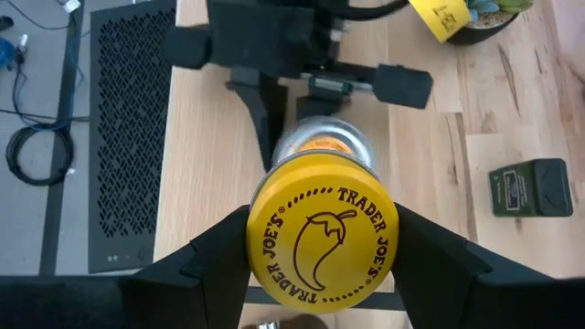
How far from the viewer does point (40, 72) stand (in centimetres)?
133.5

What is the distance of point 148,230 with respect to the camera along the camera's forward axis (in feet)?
1.919

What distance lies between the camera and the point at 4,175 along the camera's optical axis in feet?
4.151

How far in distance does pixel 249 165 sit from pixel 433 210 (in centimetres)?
25.0

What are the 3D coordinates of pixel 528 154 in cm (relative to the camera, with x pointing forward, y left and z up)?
(37.0, -29.6, 1.6)

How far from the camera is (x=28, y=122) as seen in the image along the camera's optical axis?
1295mm

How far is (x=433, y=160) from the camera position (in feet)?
1.248

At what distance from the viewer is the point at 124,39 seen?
662 mm

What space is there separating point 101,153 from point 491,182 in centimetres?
70.8

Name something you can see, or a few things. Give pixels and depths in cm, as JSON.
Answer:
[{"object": "yellow-lidded jar", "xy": [322, 242], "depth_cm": 8.5}]

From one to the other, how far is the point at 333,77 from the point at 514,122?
317mm

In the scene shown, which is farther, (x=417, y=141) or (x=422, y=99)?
(x=417, y=141)

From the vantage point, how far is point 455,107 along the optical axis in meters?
0.389

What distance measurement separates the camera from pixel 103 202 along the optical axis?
1.984 feet

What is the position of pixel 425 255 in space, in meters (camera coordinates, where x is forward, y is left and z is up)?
(0.075, -0.033, -0.023)

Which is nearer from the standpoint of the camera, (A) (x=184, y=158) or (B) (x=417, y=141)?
(A) (x=184, y=158)

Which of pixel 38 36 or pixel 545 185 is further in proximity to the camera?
pixel 38 36

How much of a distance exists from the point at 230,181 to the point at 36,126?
4.953 feet
